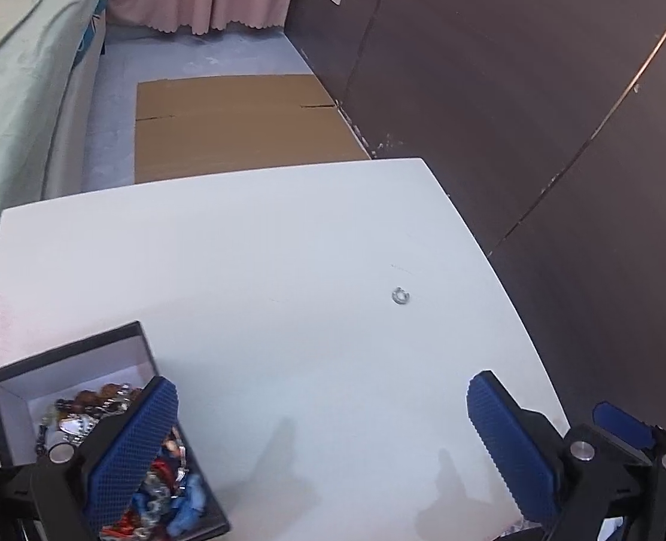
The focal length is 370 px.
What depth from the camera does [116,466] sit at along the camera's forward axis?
6.7 centimetres

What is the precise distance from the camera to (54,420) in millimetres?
154

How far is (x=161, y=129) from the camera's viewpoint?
3.152 feet

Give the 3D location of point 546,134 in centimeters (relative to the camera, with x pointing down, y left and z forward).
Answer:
(-25.2, -39.9, 57.0)

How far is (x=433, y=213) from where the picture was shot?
0.362 meters

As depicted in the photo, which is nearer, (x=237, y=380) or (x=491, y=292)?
(x=237, y=380)

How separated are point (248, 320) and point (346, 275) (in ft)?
0.287

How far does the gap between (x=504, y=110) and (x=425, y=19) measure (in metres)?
0.346

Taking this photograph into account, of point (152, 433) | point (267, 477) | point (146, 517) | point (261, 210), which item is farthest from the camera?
point (261, 210)

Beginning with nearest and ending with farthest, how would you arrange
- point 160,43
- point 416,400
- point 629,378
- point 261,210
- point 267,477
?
point 267,477 < point 416,400 < point 261,210 < point 629,378 < point 160,43

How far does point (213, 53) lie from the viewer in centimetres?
127.6

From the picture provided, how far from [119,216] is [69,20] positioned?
0.655 meters

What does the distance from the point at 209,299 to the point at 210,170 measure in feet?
2.508

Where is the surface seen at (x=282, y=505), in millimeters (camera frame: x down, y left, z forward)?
(144, 30, 191)

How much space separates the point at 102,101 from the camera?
3.188 ft

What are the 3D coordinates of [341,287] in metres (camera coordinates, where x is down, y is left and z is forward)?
(0.014, -0.007, 0.288)

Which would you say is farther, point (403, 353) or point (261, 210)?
point (261, 210)

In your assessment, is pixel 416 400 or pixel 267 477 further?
pixel 416 400

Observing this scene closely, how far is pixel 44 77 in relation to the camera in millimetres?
379

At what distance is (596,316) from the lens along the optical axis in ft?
1.771

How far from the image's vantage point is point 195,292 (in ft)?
0.828

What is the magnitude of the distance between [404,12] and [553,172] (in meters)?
0.604

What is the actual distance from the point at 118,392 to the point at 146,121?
1048 mm
